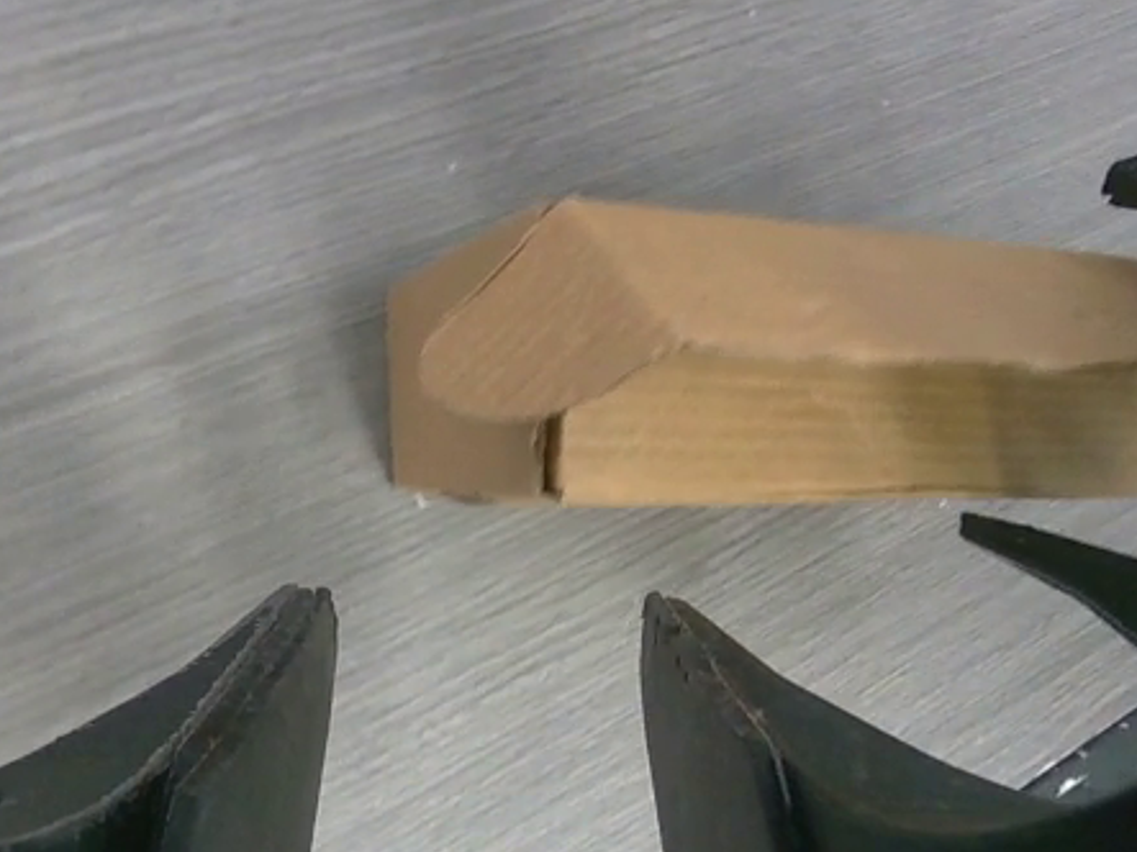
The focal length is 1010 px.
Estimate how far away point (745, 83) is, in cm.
28.9
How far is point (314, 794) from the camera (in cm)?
13.5
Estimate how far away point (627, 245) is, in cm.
16.0
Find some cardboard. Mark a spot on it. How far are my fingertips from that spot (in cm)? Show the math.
Where the fingertips would meet: at (485, 616), depth ≈ 14.9 cm
Cardboard: at (604, 352), depth ≈ 15.2 cm
Forward = object depth - fingertip depth = 15.2 - 14.9 = 0.3 cm
Right of the fingertips ≈ 1.8 cm
Down from the fingertips ≈ -3.9 cm
Straight-line distance = sqrt(forward^2 + right^2 + down^2) = sqrt(0.3^2 + 1.8^2 + (-3.9)^2) = 4.3 cm
